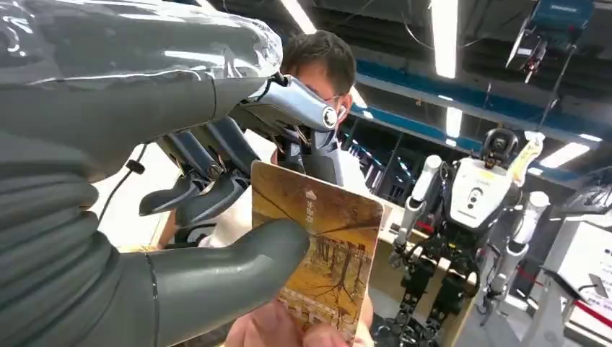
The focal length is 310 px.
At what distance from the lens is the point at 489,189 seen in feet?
5.548

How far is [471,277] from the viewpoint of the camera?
184.0cm

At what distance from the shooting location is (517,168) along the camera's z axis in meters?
1.680

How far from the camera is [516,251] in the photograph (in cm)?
162.7

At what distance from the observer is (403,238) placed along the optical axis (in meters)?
2.000

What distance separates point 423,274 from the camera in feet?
6.326

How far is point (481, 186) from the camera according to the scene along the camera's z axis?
171.2cm

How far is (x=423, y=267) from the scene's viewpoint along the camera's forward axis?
193.0cm

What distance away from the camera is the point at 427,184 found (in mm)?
1931
